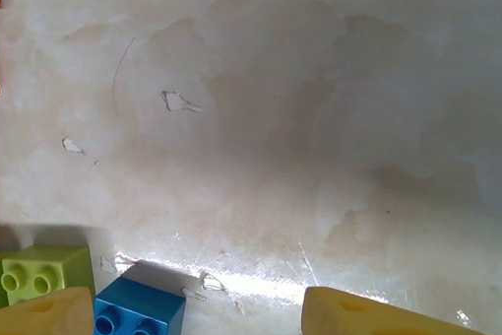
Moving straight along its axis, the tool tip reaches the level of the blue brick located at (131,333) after 3.4cm.
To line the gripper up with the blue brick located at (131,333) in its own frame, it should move 2.5cm left and 5.0cm down.
